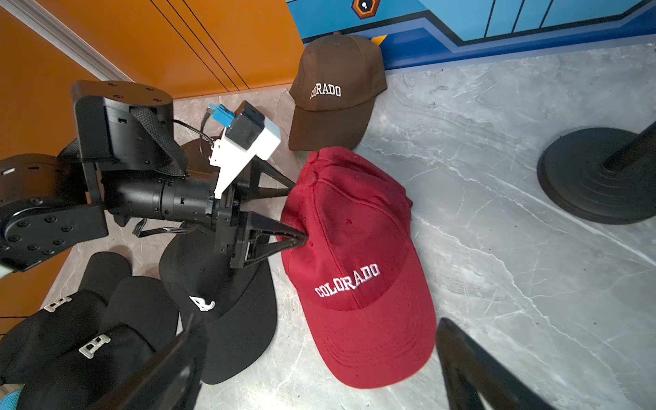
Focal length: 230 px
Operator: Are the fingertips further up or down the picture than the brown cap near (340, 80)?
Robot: In the picture, the fingertips appear further down.
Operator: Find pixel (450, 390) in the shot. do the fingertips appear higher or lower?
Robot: The fingertips are higher in the shot.
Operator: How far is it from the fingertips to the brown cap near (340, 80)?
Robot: Straight-line range from the fingertips to the brown cap near (340, 80): 38.6 centimetres.
